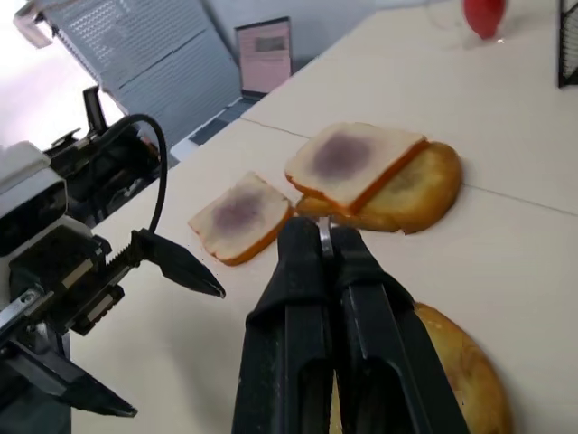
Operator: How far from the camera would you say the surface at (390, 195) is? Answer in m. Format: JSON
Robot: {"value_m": 0.328}
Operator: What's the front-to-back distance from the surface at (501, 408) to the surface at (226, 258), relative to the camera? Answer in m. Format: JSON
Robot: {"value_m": 0.201}
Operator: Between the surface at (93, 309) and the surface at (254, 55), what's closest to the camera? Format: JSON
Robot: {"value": "surface at (93, 309)"}
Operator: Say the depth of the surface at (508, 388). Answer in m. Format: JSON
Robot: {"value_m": 0.200}
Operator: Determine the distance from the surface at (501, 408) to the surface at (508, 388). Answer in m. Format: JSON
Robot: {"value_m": 0.020}
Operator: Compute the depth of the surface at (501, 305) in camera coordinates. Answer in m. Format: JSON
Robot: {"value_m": 0.235}
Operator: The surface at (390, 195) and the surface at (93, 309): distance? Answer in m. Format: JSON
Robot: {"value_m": 0.255}
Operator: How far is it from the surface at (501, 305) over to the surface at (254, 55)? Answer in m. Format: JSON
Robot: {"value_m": 1.115}
